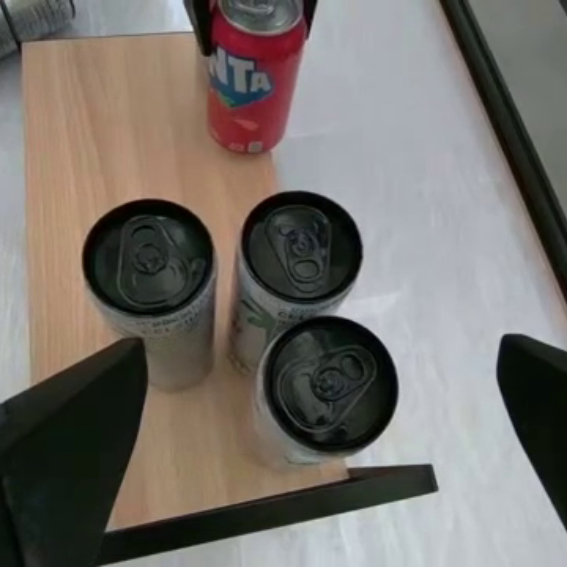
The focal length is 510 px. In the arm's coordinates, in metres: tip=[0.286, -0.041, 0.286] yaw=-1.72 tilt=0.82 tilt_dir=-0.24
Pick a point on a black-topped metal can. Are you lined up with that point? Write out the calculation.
Black-topped metal can: at (326, 388)
Spot straight below the gripper: (276, 444)
Gap right in the picture ~ 0.019 m
Gap up in the picture ~ 0.020 m
Picture right, in the arm's axes = (cos(yaw), sin(yaw)) = (cos(-1.72), sin(-1.72)) = (-0.149, -0.989)
Picture up, in the arm's axes = (-sin(yaw), cos(yaw)) = (0.989, -0.149)
Move = gap right * picture right + gap up * picture up = 0.019 * (-0.149, -0.989) + 0.020 * (0.989, -0.149) = (0.017, -0.022) m
Goal = tip + move = (0.286, -0.041) + (0.017, -0.022) = (0.303, -0.063) m
Distance to move = sqrt(0.017**2 + (-0.022)**2) = 0.028 m
Lined up (within 0.02 m)? 0.028 >= 0.02, so no
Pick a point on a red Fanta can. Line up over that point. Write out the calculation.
Red Fanta can: at (260, 29)
Spot straight below the gripper: (276, 444)
Gap right in the picture ~ -0.010 m
Gap up in the picture ~ 0.245 m
Picture right, in the arm's axes = (cos(yaw), sin(yaw)) = (cos(-1.72), sin(-1.72)) = (-0.149, -0.989)
Picture up, in the arm's axes = (-sin(yaw), cos(yaw)) = (0.989, -0.149)
Move = gap right * picture right + gap up * picture up = -0.010 * (-0.149, -0.989) + 0.245 * (0.989, -0.149) = (0.244, -0.027) m
Goal = tip + move = (0.286, -0.041) + (0.244, -0.027) = (0.530, -0.068) m
Distance to move = sqrt(0.244**2 + (-0.027)**2) = 0.245 m
Lined up before the move (within 0.02 m)? 0.245 >= 0.02, so no
